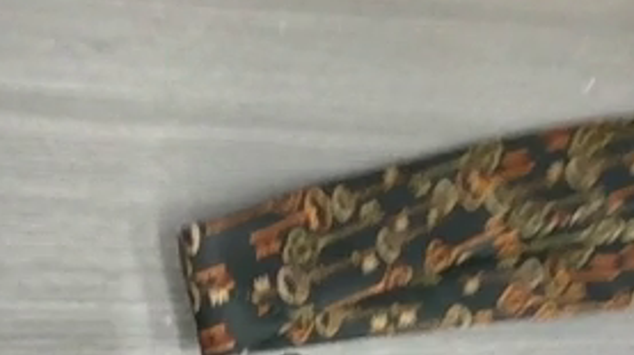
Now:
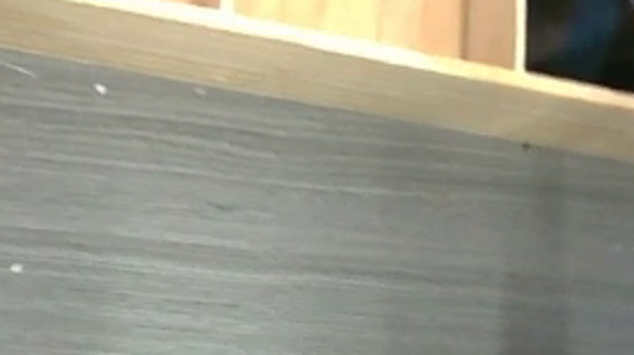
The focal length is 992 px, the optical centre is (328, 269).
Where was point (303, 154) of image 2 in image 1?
out of view
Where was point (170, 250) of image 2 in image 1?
[33, 101]
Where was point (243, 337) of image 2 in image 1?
[133, 209]
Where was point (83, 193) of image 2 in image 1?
out of view
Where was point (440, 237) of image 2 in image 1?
[376, 75]
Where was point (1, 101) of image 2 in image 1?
out of view
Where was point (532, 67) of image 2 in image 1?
out of view
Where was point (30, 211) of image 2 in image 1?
out of view
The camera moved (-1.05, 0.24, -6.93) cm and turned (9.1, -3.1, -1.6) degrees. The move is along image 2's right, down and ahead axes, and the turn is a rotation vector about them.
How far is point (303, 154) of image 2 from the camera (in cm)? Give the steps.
In image 1: out of view, so can't triangulate
Estimated depth ~ 37.8 cm
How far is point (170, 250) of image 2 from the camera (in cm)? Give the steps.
In image 1: (33, 101)
Lens distortion: small
With the camera's turn undone = (33, 101) rotated by (-9.1, 3.1, 1.6) degrees = (97, 254)
Parallax in x = 97 - 170 = -73 px
Pixels from centre = 97 - 328 = -231 px
Depth = (focal length * move right - pixels from centre * move ahead) / parallax = (992 * (-1.05) - (-231) * (-6.93)) / (-73) = (-1041.6 - 1600.83) / (-73) = -2642.43 / (-73) = 36.2 cm
